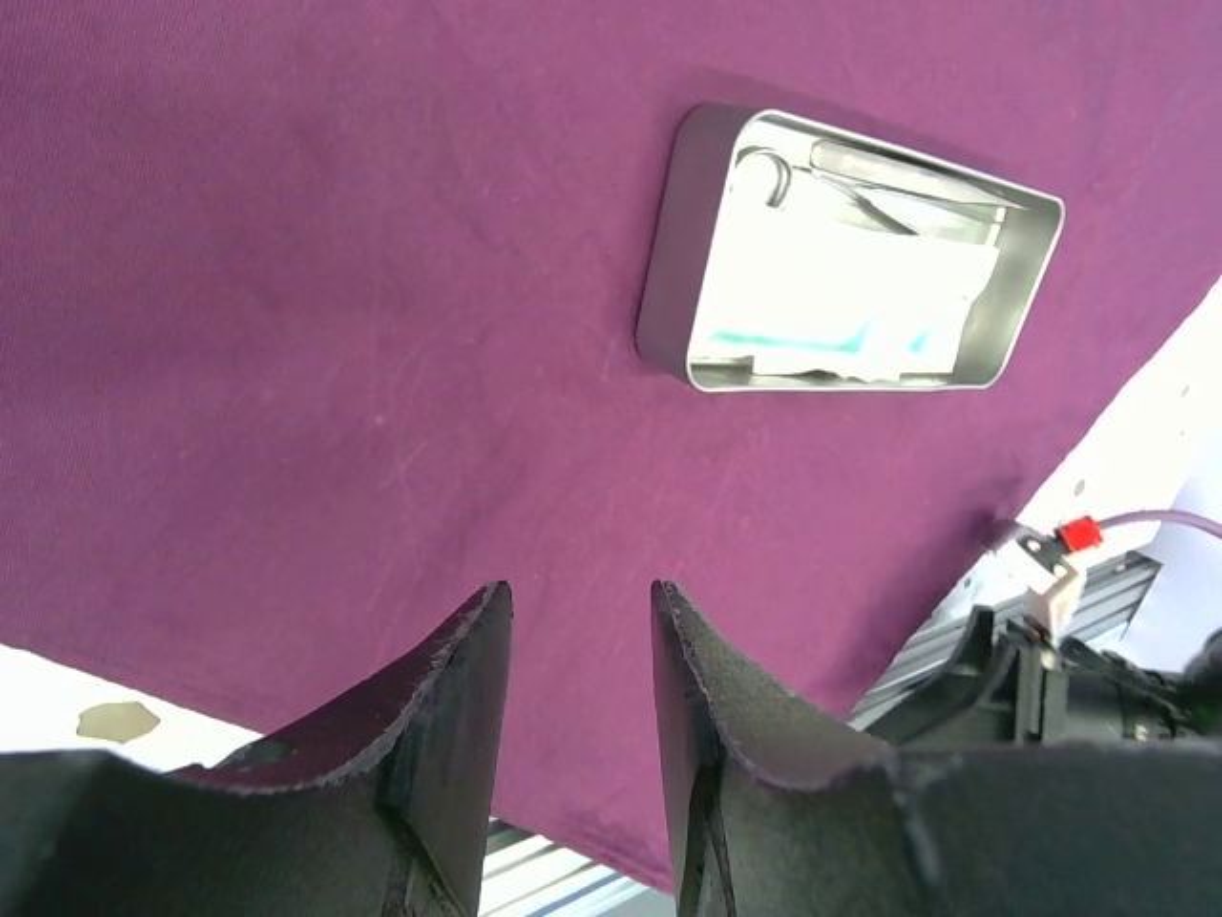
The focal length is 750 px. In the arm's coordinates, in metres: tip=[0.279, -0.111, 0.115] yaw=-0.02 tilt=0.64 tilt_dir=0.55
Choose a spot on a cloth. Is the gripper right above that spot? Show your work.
Cloth: pixel (329, 386)
Spot straight below the gripper: (413, 403)
Gap right in the image ≈ -0.023 m
Gap up in the image ≈ 0.011 m
Image right, in the arm's axes = (cos(yaw), sin(yaw)) = (cos(-0.02), sin(-0.02)) = (1.000, -0.020)
Image up, in the arm's axes = (-sin(yaw), cos(yaw)) = (0.020, 1.000)
Move = gap right × image right + gap up × image up = -0.023 × (1.000, -0.020) + 0.011 × (0.020, 1.000) = (-0.023, 0.011) m
Target = tip + move = (0.279, -0.111) + (-0.023, 0.011) = (0.256, -0.100) m
Distance to move = √((-0.023)² + 0.011²) = 0.025 m
Lined up (within 0.02 m)? 0.025 ≥ 0.02, so no
